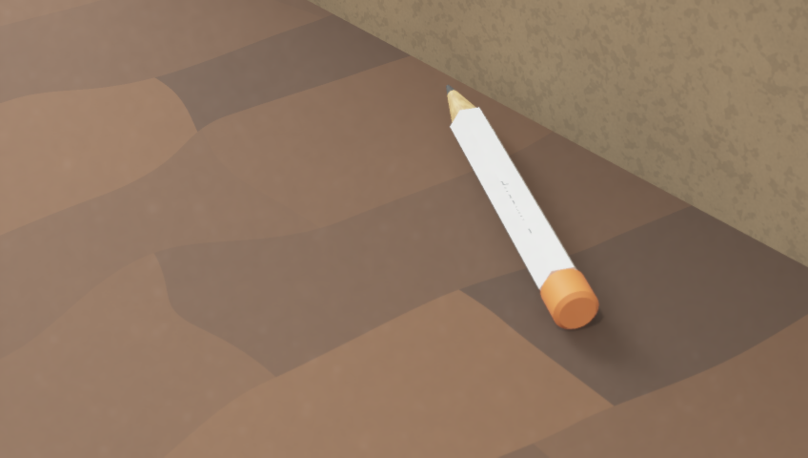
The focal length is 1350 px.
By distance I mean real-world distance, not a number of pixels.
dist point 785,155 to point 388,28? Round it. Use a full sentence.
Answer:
Taking depth into account, point 785,155 and point 388,28 are 14 centimeters apart.
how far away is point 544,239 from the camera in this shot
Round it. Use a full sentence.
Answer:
Point 544,239 is at a depth of 31 centimeters.
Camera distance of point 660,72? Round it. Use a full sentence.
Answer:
The camera's distance to point 660,72 comes out to 33 centimeters.
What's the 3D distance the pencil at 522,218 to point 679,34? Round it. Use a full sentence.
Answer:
The vector from the pencil at 522,218 to point 679,34 has a length of 6 centimeters.
